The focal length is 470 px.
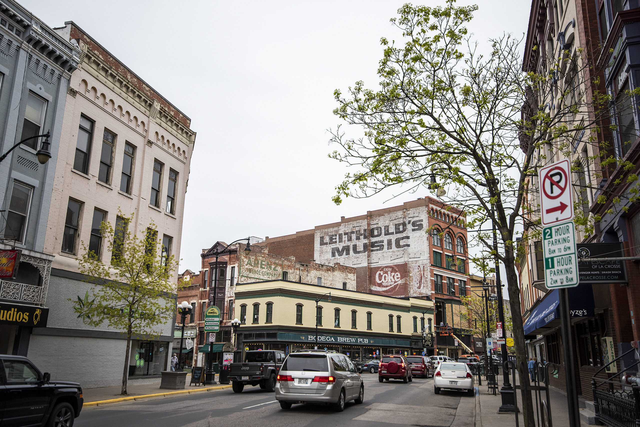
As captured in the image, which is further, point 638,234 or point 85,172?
point 85,172

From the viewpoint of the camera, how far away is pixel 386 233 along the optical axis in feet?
218

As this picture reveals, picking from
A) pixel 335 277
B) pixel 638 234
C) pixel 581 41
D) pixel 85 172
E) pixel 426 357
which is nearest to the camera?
pixel 638 234

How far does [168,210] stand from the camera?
28078mm

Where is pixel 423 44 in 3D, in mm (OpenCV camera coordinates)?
(2756, -4494, 12445)

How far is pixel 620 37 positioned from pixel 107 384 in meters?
23.9

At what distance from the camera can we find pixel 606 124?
14297 millimetres

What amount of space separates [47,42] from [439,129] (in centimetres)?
1700

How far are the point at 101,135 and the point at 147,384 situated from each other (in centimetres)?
1288

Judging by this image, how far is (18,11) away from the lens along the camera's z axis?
18375mm

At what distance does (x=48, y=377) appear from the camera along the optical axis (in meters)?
9.92

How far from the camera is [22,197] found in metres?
18.4

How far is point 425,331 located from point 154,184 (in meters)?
43.8

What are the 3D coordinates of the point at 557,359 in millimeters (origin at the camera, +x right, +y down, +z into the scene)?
(13586, 8358, 26875)

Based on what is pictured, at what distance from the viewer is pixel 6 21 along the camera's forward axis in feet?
59.5

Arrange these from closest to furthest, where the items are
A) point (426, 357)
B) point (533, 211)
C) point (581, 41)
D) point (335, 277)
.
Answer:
point (533, 211) → point (581, 41) → point (426, 357) → point (335, 277)

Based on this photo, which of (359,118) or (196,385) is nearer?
(359,118)

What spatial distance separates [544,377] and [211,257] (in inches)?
1973

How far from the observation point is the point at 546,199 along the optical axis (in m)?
4.88

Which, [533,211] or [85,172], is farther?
[85,172]

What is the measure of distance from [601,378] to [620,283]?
404 cm

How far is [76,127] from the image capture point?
21406mm

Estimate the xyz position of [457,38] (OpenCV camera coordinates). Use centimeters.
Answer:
(364, -465, 1245)
